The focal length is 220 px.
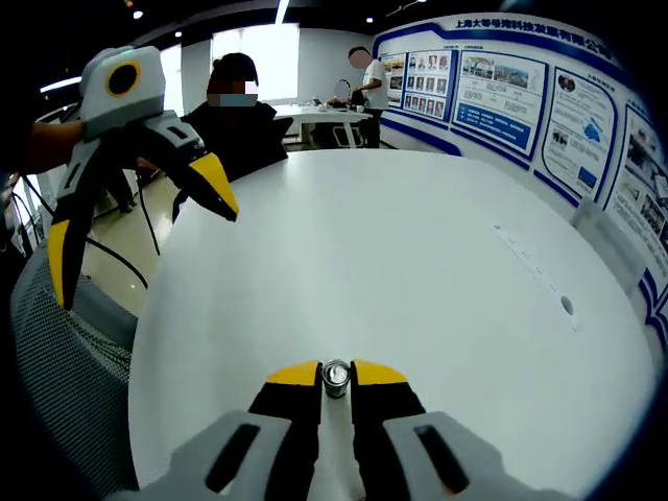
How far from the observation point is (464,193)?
1.505 ft

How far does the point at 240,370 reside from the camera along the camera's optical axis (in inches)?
6.22

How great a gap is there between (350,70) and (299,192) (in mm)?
4636

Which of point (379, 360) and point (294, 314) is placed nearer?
point (379, 360)

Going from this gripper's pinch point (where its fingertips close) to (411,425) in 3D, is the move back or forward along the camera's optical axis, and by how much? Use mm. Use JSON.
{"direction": "back", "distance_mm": 77}

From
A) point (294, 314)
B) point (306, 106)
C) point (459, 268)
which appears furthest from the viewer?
point (306, 106)

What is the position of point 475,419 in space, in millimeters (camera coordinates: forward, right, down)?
(124, 119, 140)

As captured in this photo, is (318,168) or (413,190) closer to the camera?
(413,190)

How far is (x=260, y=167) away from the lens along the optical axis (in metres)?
0.502

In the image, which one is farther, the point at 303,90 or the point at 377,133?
the point at 303,90

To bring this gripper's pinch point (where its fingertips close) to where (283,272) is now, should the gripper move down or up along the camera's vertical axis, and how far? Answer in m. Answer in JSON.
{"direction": "up", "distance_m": 0.045}

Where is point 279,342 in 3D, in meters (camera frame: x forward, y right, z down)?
(0.182, -0.052, 0.076)

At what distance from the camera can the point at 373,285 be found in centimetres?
23.8

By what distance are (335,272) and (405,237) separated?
124mm

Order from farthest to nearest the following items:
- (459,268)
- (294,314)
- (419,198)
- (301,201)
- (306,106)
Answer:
(306,106) > (419,198) > (301,201) > (459,268) > (294,314)

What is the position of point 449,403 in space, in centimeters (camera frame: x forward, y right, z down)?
(13.9, 9.5, 12.4)

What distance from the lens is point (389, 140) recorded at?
11.692ft

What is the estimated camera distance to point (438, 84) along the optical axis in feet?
6.583

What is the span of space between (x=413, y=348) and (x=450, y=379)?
0.048 meters

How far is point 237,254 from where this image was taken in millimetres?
265

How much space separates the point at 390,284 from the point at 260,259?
158 millimetres

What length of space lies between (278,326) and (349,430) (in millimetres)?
113

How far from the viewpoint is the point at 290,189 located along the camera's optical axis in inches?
15.97

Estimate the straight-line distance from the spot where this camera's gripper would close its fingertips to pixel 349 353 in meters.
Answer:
0.057

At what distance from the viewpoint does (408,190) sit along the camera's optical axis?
0.431m

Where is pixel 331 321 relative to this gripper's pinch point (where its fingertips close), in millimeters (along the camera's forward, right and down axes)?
(76, -10, -2)

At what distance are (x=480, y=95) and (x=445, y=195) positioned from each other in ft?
7.749
